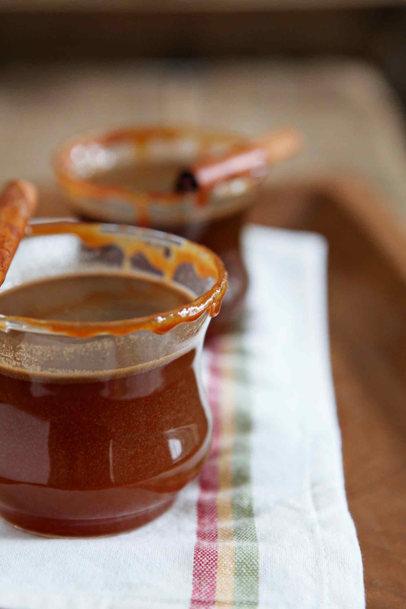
(1) Check whether the distance from the camera to the glass mug located at [151, 195] exceeds 800 mm.
Solution: Nope.
(2) Judge whether the spot at [216, 377] lies more than 630 mm away from the camera.
Solution: Nope.
(3) does the cinnamon stick located at [240, 161] sit closer to the lens than the spot at [252, 507] does
Solution: Nope.
